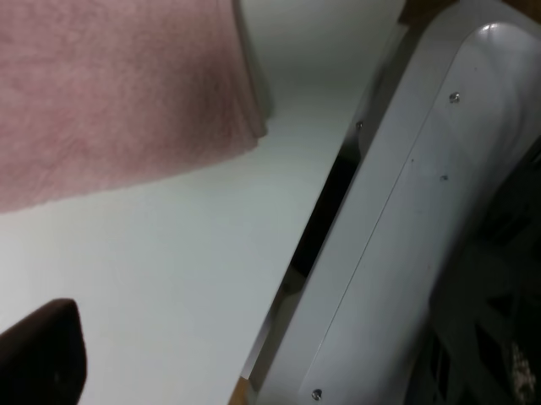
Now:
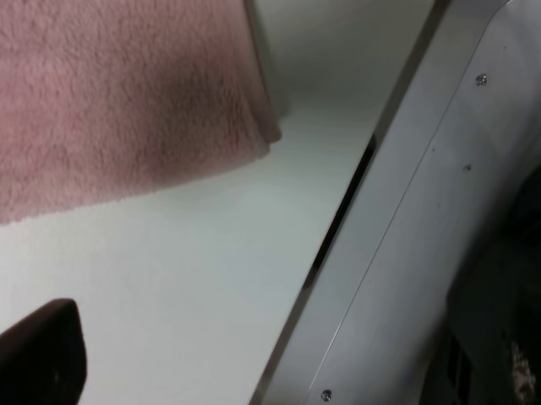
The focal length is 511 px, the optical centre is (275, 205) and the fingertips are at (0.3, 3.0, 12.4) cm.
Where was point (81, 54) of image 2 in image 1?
[102, 63]
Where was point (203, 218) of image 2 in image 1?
[199, 204]
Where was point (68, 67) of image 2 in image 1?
[90, 74]
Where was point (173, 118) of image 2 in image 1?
[176, 117]
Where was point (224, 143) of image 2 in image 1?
[218, 137]
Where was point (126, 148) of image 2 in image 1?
[135, 141]
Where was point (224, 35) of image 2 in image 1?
[219, 49]
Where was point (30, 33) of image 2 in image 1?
[62, 46]
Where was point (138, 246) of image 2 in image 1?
[143, 229]
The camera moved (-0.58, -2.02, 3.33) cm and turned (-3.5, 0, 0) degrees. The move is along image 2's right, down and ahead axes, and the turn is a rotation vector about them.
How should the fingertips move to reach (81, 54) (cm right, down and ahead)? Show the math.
Same point in image 1: (102, 63)
Lens distortion: small
Corrected for the turn = (102, 63) rotated by (3.5, 0, 0) degrees = (99, 29)
Parallax in y = 29 − 54 = -25 px
Pixels from centre = 29 − 205 = -176 px
Depth = (focal length × move down − pixels from centre × move ahead) / parallax = (511 × (-2.02) − (-176) × 3.33) / (-25) = (-1032.22 − (-586.08)) / (-25) = -446.14 / (-25) = 17.8 cm
Right of the camera = (x − centre x) × depth / focal length = (81 − 275) × 17.8 / 511 = -6.8 cm
Down from the camera = (y − centre y) × depth / focal length = (54 − 205) × 17.8 / 511 = -5.3 cm
Offset = (right, down, depth) − fingertips = (-6.8, -5.3, 17.8) − (0.3, 3.0, 12.4) = (-7.1, -8.3, 5.4) cm
Is that point where the fingertips would close? no
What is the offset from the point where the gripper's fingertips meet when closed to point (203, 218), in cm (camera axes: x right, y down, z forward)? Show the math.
Same point in image 1: (199, 204)
Lens distortion: small
Corrected for the turn = (199, 204) rotated by (3.5, 0, 0) degrees = (199, 173)
Parallax in y = 173 − 218 = -45 px
Pixels from centre = 173 − 205 = -32 px
Depth = (focal length × move down − pixels from centre × move ahead) / parallax = (511 × (-2.02) − (-32) × 3.33) / (-45) = (-1032.22 − (-106.56)) / (-45) = -925.66 / (-45) = 20.6 cm
Right of the camera = (x − centre x) × depth / focal length = (203 − 275) × 20.6 / 511 = -2.9 cm
Down from the camera = (y − centre y) × depth / focal length = (218 − 205) × 20.6 / 511 = 0.5 cm
Offset = (right, down, depth) − fingertips = (-2.9, 0.5, 20.6) − (0.3, 3.0, 12.4) = (-3.2, -2.5, 8.2) cm
Is that point where the fingertips would close? no
